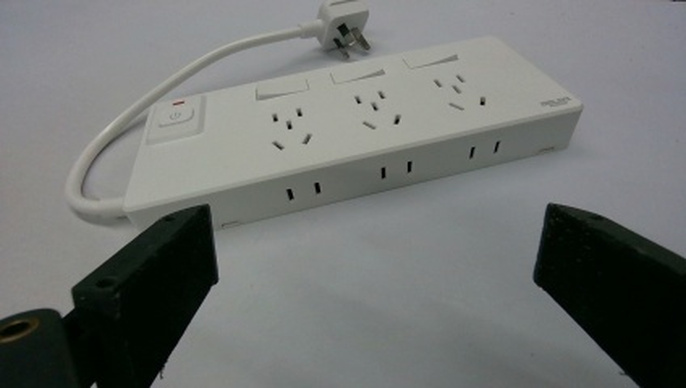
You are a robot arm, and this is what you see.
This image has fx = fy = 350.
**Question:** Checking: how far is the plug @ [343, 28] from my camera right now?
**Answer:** The depth is 10.1 inches.

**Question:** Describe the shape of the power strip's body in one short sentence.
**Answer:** It is a long rectangular block.

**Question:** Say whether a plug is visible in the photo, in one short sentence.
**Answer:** Yes, a plug is visible near the top of the photo.

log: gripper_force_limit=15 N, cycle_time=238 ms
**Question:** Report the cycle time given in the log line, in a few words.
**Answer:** 238 ms

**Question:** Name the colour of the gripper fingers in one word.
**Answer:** Black

